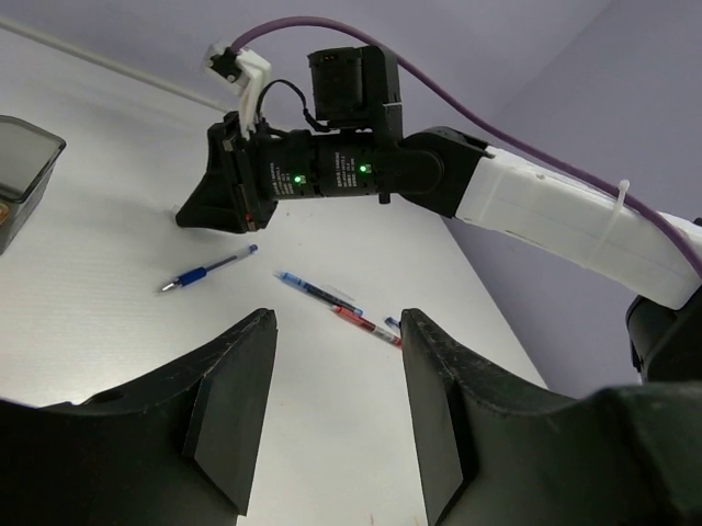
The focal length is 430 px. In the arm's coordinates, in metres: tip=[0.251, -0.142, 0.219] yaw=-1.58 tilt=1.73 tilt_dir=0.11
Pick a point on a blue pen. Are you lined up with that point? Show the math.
Blue pen: at (195, 274)
Spot straight below the gripper: (130, 514)
Error right in the picture: about -0.022 m, after correcting for the viewing angle (in raw pixels, the point is right of the landing spot)
Error up in the picture: about 0.199 m
Picture right, in the arm's axes = (cos(yaw), sin(yaw)) = (cos(-1.58), sin(-1.58)) = (-0.009, -1.000)
Picture up, in the arm's axes = (-sin(yaw), cos(yaw)) = (1.000, -0.009)
Move = error right * picture right + error up * picture up = -0.022 * (-0.009, -1.000) + 0.199 * (1.000, -0.009) = (0.199, 0.020) m
Goal = tip + move = (0.251, -0.142) + (0.199, 0.020) = (0.450, -0.122) m
Distance to move = sqrt(0.199^2 + 0.020^2) = 0.200 m
Lined up (within 0.02 m)? 0.200 >= 0.02, so no
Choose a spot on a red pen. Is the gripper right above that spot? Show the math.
Red pen: at (344, 312)
Spot straight below the gripper: (130, 514)
Error right in the picture: about 0.153 m
Error up in the picture: about 0.256 m
Picture right, in the arm's axes = (cos(yaw), sin(yaw)) = (cos(-1.58), sin(-1.58)) = (-0.009, -1.000)
Picture up, in the arm's axes = (-sin(yaw), cos(yaw)) = (1.000, -0.009)
Move = error right * picture right + error up * picture up = 0.153 * (-0.009, -1.000) + 0.256 * (1.000, -0.009) = (0.255, -0.155) m
Goal = tip + move = (0.251, -0.142) + (0.255, -0.155) = (0.506, -0.297) m
Distance to move = sqrt(0.255^2 + (-0.155)^2) = 0.298 m
Lined up (within 0.02 m)? 0.298 >= 0.02, so no
